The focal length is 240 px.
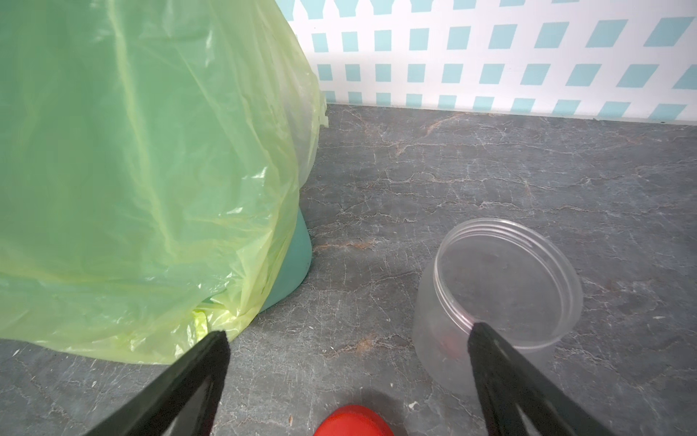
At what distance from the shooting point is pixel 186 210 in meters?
0.124

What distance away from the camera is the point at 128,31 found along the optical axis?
81 mm

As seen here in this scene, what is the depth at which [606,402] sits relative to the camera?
18.1 cm

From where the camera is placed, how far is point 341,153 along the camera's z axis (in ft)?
1.304

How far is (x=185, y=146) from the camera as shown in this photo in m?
0.106

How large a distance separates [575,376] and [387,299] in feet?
0.504

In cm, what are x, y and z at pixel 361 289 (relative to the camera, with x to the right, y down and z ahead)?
(2.0, 7.7, 26.0)

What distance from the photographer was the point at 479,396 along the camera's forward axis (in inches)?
3.58

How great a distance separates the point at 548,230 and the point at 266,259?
296mm

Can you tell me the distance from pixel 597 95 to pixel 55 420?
758mm

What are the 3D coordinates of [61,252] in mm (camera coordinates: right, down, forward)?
(-120, 17, 104)

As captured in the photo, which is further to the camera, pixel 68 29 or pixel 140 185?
pixel 140 185

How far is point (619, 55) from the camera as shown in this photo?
33.2 cm

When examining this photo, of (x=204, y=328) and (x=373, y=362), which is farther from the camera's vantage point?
(x=373, y=362)

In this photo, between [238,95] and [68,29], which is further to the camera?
[238,95]

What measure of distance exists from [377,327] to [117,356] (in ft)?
0.649

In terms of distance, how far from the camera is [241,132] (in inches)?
4.54

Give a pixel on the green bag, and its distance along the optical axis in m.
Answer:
[150, 170], 0.106 m
